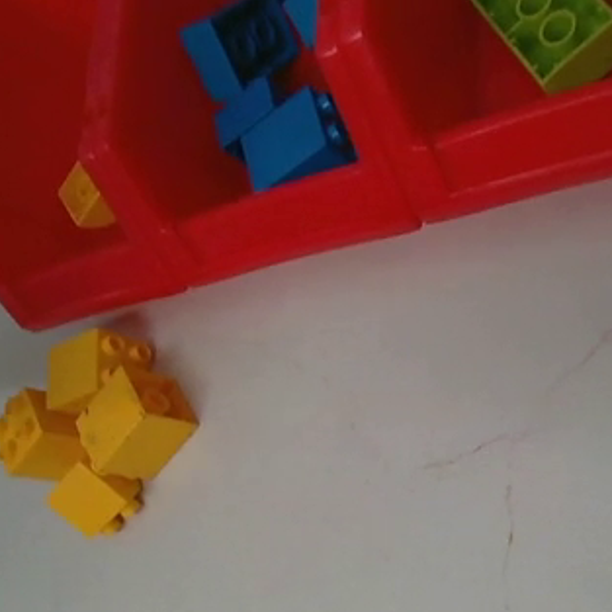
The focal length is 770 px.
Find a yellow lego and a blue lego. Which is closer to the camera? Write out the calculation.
Yellow lego: pixel (38, 440), depth ≈ 35.9 cm
Blue lego: pixel (302, 139), depth ≈ 30.4 cm
Comparison: 30.4 < 35.9
Answer: blue lego
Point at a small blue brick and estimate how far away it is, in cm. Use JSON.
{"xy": [302, 2], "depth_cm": 31.8}
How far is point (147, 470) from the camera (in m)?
0.359
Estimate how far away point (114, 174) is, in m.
0.304
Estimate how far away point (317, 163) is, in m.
0.304
